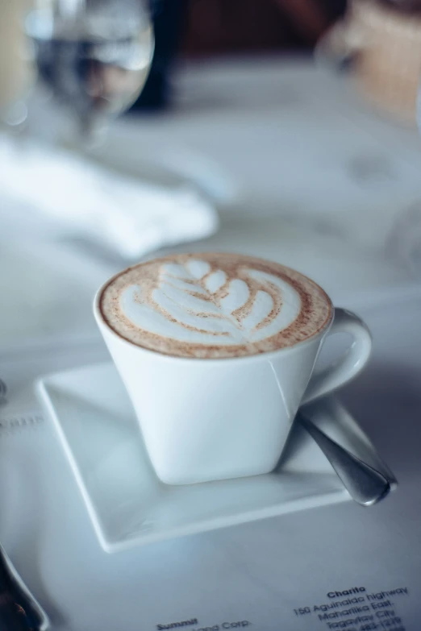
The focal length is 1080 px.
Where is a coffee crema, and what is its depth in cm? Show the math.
Location: (214, 306)
Edges: (99, 303), (331, 308)
Size in pixels = √((331 − 99)² + (308 − 303)²) = 232 px
Real size ≈ 9.3 cm
Depth = focal length × real size / size in pixels = 1080 × 9.3 / 232 = 43.3 cm
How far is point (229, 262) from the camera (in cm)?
47.6
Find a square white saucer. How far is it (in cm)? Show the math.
Location: (193, 505)
Edges: (65, 450), (392, 481)
Size in pixels = √((392 − 65)² + (481 − 450)²) = 328 px
Real size ≈ 13.1 cm
Depth = focal length × real size / size in pixels = 1080 × 13.1 / 328 = 43.1 cm
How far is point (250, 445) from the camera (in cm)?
43.0
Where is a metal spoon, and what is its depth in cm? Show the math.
Location: (349, 467)
Edges: (297, 414), (381, 499)
Size in pixels = √((381 − 297)² + (499 − 414)²) = 120 px
Real size ≈ 4.7 cm
Depth = focal length × real size / size in pixels = 1080 × 4.7 / 120 = 42.3 cm
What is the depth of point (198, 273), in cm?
46.3
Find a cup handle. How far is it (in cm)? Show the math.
Location: (345, 360)
Edges: (309, 402), (361, 320)
Size in pixels = √((361 − 309)² + (402 − 320)²) = 97 px
Real size ≈ 4.1 cm
Depth = focal length × real size / size in pixels = 1080 × 4.1 / 97 = 45.6 cm
